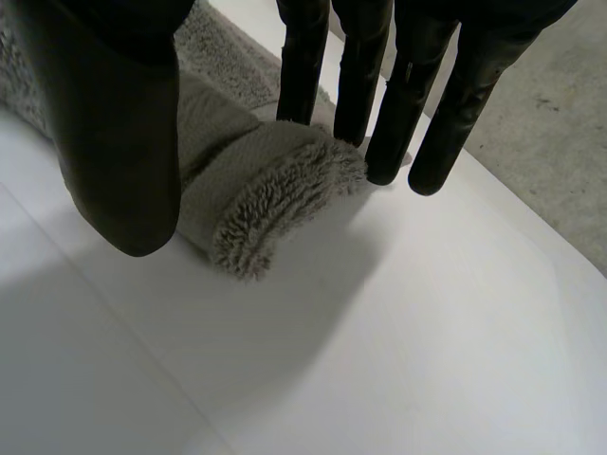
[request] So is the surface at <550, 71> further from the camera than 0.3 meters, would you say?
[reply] Yes.
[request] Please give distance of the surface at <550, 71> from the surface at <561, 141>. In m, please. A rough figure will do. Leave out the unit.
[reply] 0.09
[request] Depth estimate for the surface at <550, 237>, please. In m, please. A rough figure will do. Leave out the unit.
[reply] 0.46
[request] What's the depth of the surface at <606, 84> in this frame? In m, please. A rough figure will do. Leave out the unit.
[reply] 0.45
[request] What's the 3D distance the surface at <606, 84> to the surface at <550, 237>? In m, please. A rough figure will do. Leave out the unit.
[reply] 0.19
